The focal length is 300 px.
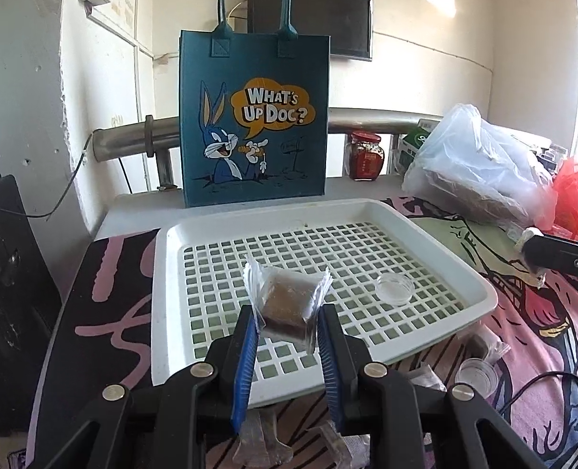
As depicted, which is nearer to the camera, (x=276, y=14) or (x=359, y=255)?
(x=359, y=255)

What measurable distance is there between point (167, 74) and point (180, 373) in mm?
1563

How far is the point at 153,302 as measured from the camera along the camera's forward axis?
222 mm

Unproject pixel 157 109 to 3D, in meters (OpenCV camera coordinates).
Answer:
(-0.675, -0.643, 1.314)

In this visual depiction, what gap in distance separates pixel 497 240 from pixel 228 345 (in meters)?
0.465

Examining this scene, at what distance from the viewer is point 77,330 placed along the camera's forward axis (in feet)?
0.719

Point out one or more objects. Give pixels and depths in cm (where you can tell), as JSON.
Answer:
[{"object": "clear plastic bag", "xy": [470, 166]}, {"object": "teal tote bag", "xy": [254, 117], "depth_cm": 45.6}, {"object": "white slotted tray", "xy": [168, 300], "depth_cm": 23.0}, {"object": "red-lidded jar", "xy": [365, 155], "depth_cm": 57.9}, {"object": "small clear round lid", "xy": [394, 287]}, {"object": "clear cup", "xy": [475, 374]}]

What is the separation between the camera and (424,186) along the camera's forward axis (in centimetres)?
49.9

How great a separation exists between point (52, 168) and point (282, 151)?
382 millimetres

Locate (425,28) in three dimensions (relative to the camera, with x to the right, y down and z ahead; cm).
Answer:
(94.8, -142.8, 151.7)

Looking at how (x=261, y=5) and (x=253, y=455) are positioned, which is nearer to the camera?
(x=253, y=455)

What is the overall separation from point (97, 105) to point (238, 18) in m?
1.119

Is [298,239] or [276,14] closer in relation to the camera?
[298,239]

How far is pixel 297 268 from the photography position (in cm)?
31.3

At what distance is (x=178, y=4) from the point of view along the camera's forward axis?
1.081 m

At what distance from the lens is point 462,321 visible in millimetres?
208

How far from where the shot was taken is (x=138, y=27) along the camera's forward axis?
0.750 meters

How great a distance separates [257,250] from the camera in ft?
1.113
